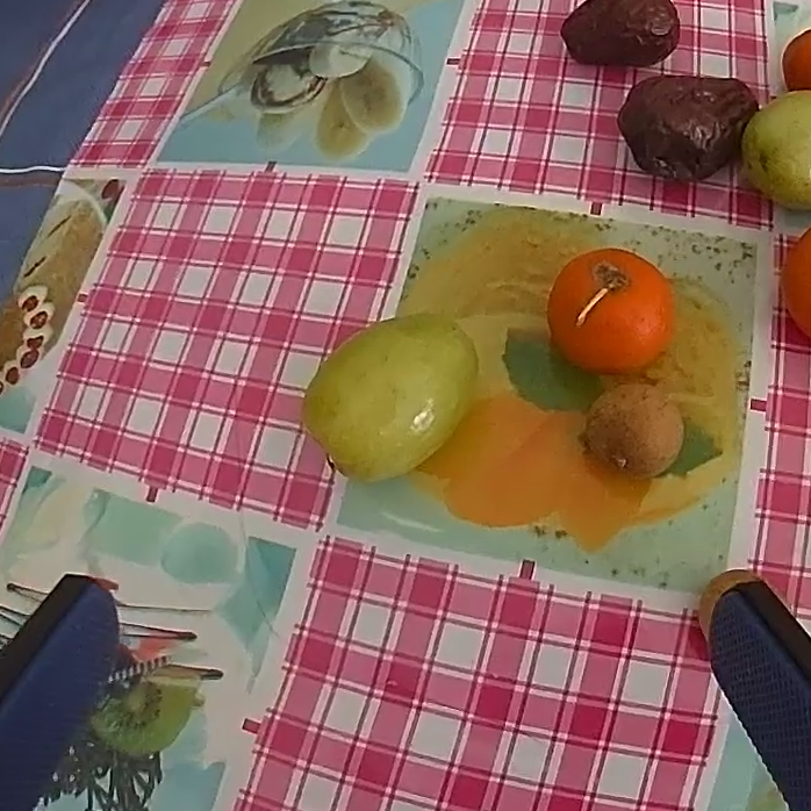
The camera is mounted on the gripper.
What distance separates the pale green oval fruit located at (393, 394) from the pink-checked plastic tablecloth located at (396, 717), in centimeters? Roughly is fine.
9 centimeters.

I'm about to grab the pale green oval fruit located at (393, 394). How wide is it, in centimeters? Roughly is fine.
5 centimeters.

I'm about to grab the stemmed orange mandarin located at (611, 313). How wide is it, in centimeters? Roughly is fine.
3 centimeters.

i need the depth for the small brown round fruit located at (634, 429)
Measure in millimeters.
170 millimeters.

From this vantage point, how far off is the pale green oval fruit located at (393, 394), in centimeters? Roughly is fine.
18 centimeters.

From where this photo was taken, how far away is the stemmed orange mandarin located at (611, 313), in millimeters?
175 millimeters.

